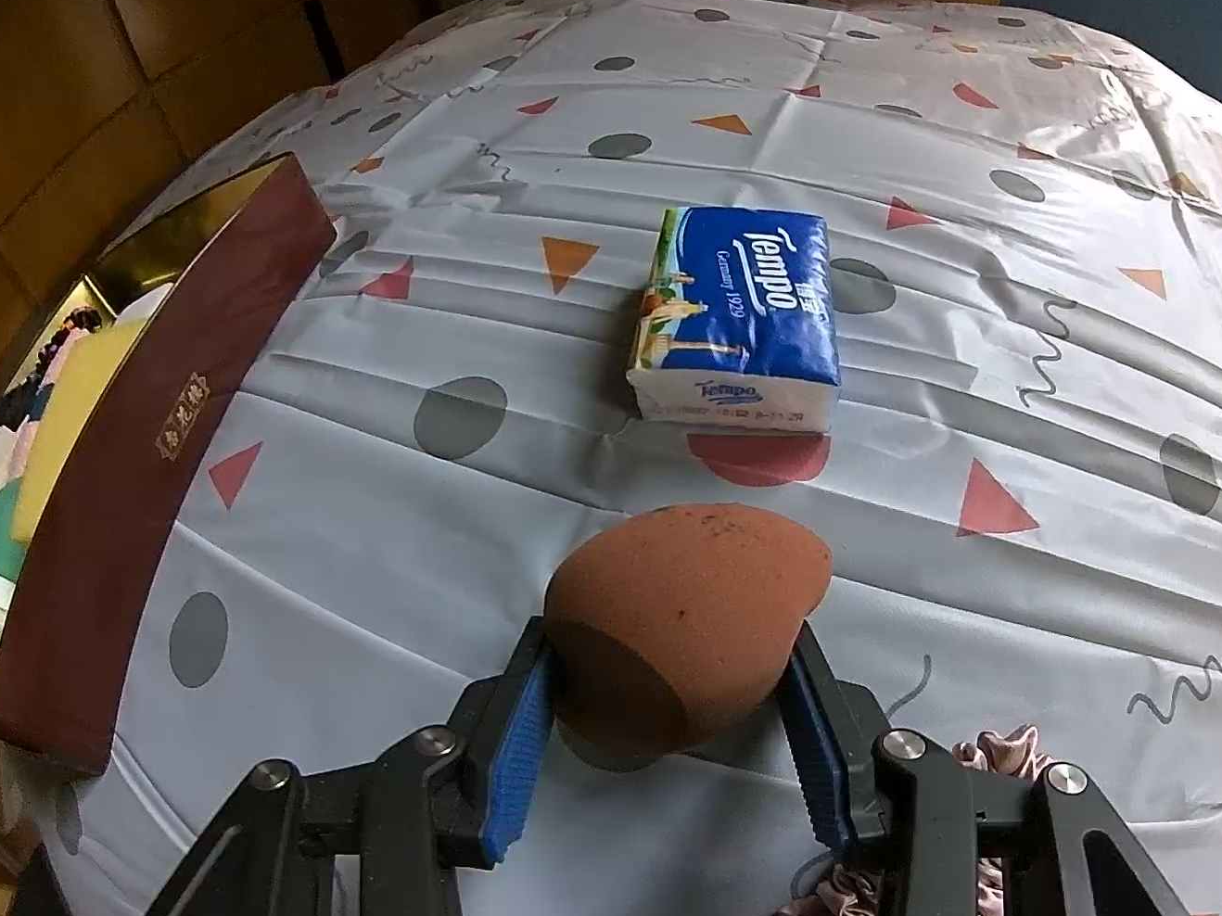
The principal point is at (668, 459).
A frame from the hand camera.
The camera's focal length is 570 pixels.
Operator: Give the 3D coordinates of the brown egg-shaped makeup sponge relative to the camera origin, in m, with the axis convention x right, y up, z backward.
Robot: [0.003, -0.024, -0.094]
Operator: Where would the blue Tempo tissue pack be in the camera's coordinate system (x right, y up, z backward)? Give x, y, z in m.
Robot: [0.019, 0.043, -0.141]
